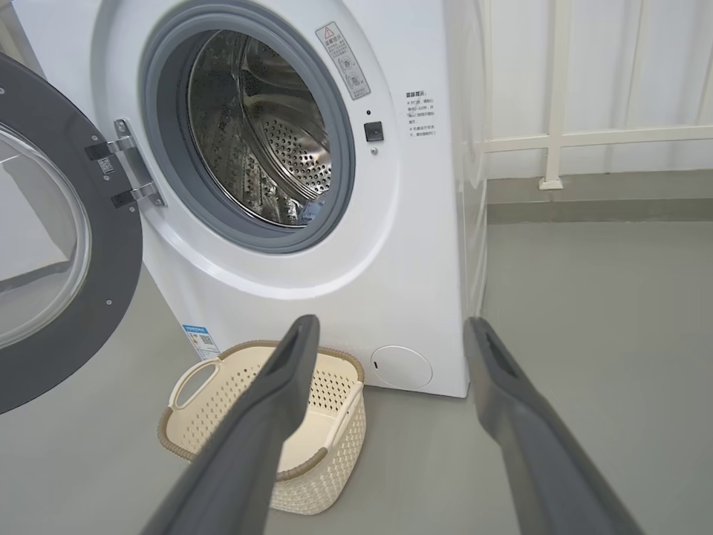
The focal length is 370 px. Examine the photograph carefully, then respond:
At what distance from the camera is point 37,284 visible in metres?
0.481

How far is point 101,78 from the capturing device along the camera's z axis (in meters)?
0.508

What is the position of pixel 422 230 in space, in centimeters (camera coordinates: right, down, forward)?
(8.2, -4.5, 44.7)

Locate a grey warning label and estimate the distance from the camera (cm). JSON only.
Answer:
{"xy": [343, 59], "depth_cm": 39.1}

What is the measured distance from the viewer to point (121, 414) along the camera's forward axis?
757 millimetres

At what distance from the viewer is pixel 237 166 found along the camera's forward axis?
2.301ft

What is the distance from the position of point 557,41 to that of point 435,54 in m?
0.789

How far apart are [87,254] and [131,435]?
0.383 meters

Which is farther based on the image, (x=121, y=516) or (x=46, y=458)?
(x=46, y=458)

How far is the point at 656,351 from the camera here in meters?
0.604

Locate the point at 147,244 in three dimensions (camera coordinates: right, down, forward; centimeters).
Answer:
(-36.4, -4.0, 65.5)

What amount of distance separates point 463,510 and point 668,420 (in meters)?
0.332

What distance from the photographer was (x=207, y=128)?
62.8cm

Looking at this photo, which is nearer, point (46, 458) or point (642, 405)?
point (642, 405)

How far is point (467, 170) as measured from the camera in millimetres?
472

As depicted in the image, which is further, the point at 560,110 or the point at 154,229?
the point at 560,110

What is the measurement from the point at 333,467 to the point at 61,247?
1.504ft

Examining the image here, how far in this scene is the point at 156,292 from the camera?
1.164 metres
